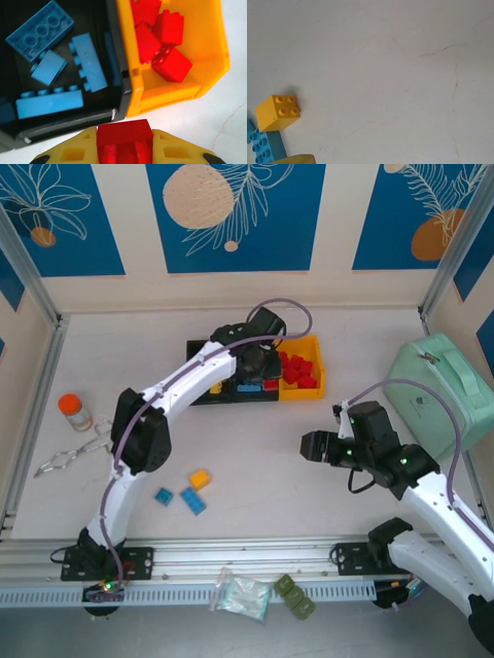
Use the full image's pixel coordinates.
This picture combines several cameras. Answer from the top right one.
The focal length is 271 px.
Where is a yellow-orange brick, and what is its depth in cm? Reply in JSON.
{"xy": [278, 110], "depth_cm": 31.6}
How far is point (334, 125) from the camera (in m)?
0.305
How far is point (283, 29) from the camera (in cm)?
37.4
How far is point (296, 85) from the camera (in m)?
0.347
